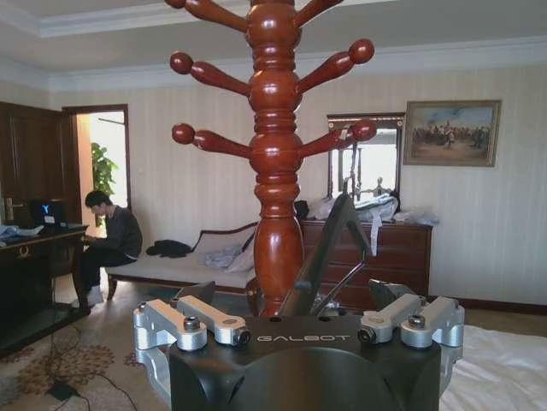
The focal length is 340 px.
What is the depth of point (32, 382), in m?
2.116
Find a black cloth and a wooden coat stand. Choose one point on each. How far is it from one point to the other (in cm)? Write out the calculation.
Black cloth: pixel (124, 235), depth ≈ 334.2 cm
Wooden coat stand: pixel (276, 151), depth ≈ 50.3 cm
Offset across the image ≈ 154.8 cm
Depth offset = 334.2 − 50.3 = 283.9 cm
Straight-line distance = √(offset across the image² + depth offset²) = √(154.8² + 283.9²) = 323.4 cm
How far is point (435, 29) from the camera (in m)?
2.797
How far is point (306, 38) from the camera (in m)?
3.031
